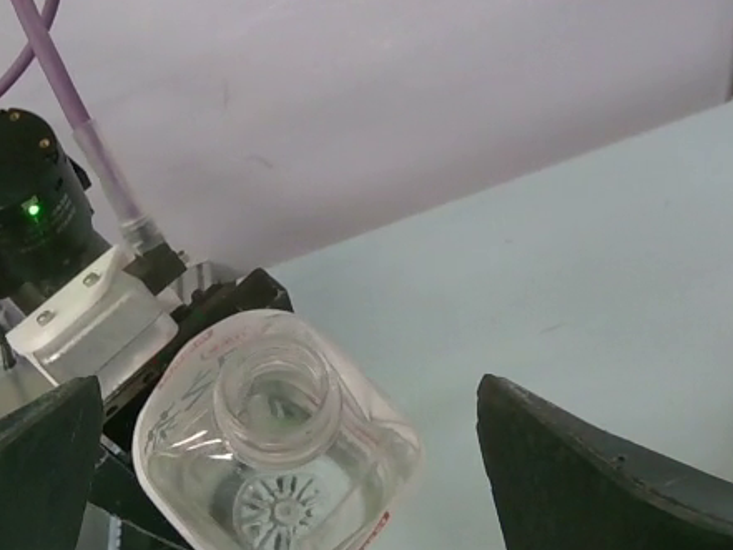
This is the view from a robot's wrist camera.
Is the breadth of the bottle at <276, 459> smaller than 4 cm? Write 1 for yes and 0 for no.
0
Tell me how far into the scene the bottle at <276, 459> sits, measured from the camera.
I'd say 6.8 in.
